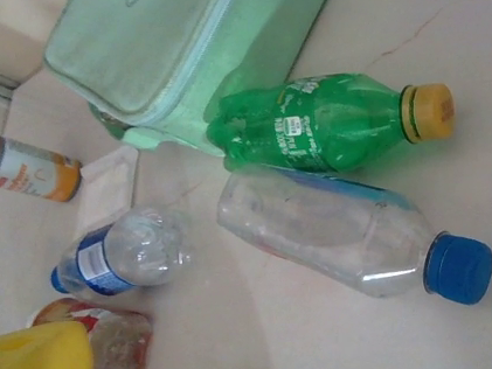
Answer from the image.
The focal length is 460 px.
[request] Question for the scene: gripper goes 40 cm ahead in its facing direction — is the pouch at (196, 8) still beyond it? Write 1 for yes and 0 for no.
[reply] 0
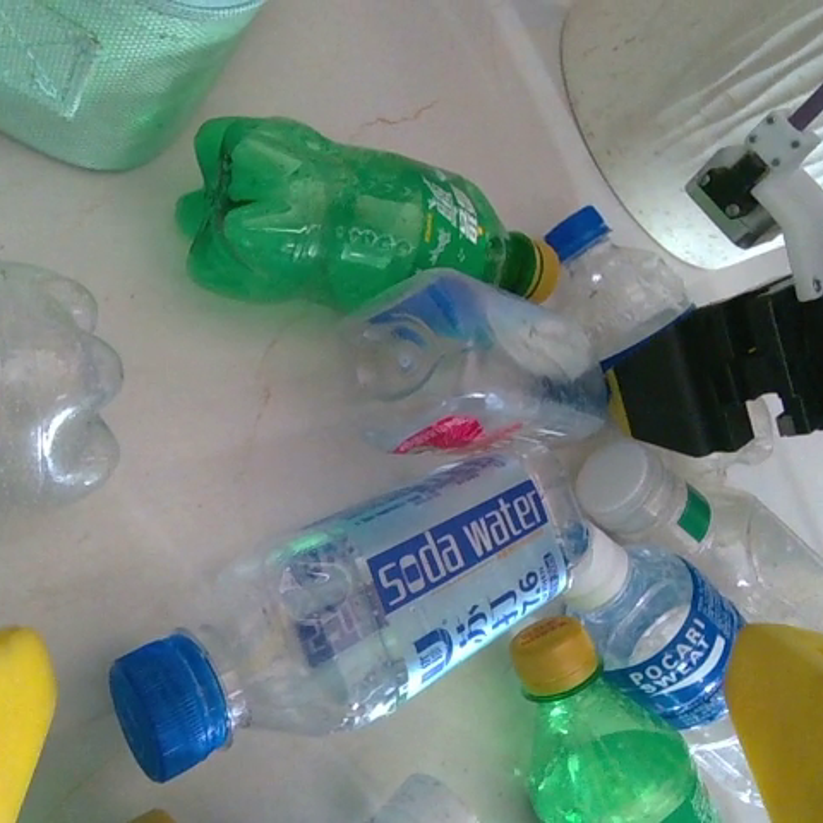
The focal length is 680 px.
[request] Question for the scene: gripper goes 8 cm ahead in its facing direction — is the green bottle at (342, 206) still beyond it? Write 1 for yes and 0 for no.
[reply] 1
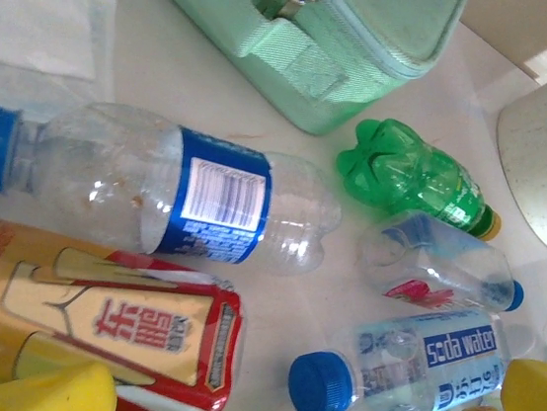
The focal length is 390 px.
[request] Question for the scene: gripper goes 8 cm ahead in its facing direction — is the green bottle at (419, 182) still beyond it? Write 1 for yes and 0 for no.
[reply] 1
